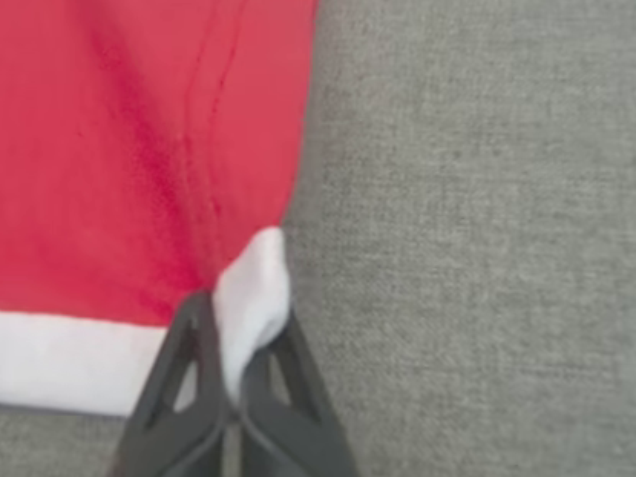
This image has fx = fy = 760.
The distance between the lens and the point at [483, 243] is 14.4 cm.
The distance between the lens and the point at [154, 137] is 14.9 cm.
The distance between the lens and the point at [432, 0] is 18.5 cm.
The distance between the lens and the point at [29, 428] is 12.9 cm.
The distance between the lens and the point at [439, 164] is 15.5 cm.
The distance between the lens and the point at [431, 126] is 16.1 cm.
